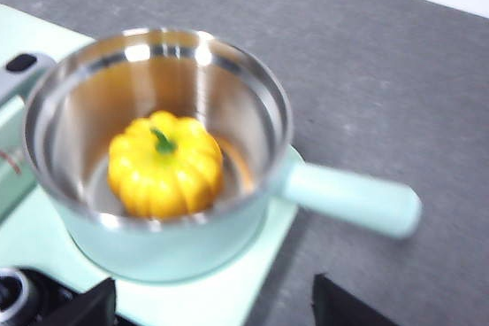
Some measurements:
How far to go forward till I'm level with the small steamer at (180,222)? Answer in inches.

3.0 inches.

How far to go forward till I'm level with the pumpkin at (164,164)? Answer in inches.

5.7 inches.

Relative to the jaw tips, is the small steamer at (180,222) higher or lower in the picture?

Higher.

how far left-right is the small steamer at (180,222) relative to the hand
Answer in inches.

0.7 inches left.

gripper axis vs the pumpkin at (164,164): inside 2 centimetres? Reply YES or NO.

NO.

